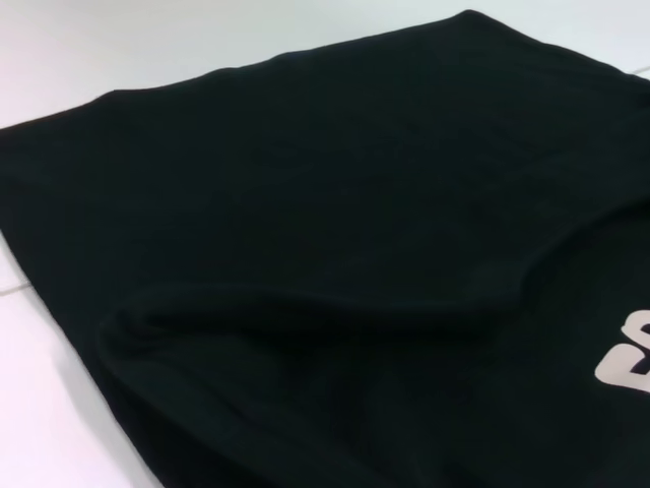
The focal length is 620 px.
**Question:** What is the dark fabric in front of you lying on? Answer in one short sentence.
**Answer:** The dark fabric is lying on a white surface with thin seams like tile joints.

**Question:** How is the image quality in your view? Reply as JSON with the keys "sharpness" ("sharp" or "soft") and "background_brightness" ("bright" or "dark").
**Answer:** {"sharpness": "soft", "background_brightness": "bright"}

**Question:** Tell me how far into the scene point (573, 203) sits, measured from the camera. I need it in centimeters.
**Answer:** 39.7 cm

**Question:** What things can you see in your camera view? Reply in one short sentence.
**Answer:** I can see a dark piece of fabric, likely a shirt, with part of a pale printed design, and a white tiled surface.

